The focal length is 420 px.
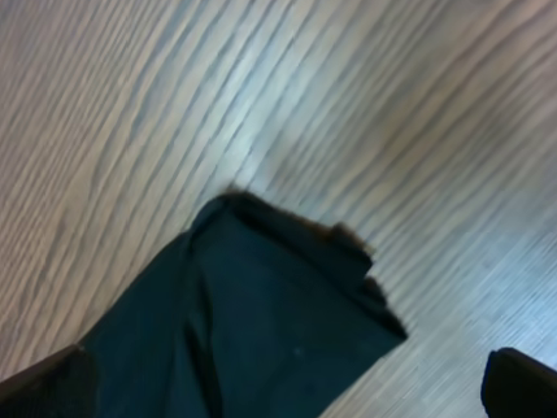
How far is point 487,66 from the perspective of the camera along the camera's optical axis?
206mm

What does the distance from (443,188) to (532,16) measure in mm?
92

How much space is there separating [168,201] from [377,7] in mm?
155

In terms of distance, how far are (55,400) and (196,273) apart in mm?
159

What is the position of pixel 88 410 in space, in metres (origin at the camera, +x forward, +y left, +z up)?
(0.093, 0.042, -0.045)

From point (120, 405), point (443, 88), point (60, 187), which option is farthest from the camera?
point (120, 405)

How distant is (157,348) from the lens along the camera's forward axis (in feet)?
0.89

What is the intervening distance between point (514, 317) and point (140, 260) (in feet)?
0.73

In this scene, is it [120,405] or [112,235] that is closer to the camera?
[112,235]

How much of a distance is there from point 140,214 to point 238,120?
0.08 meters

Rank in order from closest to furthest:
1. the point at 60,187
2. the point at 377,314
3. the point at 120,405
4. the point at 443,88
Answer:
the point at 443,88 < the point at 377,314 < the point at 60,187 < the point at 120,405

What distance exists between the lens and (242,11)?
0.22 metres

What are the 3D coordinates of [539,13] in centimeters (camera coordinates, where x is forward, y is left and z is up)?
(19.7, -12.4, 9.3)

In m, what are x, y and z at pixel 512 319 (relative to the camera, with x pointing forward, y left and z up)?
(0.236, -0.134, -0.064)

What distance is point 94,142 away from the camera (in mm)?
248

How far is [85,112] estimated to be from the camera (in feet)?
0.80

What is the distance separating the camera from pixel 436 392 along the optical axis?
0.25 m

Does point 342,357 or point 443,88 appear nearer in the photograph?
point 443,88

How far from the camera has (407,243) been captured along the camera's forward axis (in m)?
0.23

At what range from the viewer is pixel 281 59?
0.22m

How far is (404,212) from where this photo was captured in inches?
9.06

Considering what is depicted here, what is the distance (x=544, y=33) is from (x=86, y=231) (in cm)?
27.4

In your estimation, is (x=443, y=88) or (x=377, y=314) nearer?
(x=443, y=88)
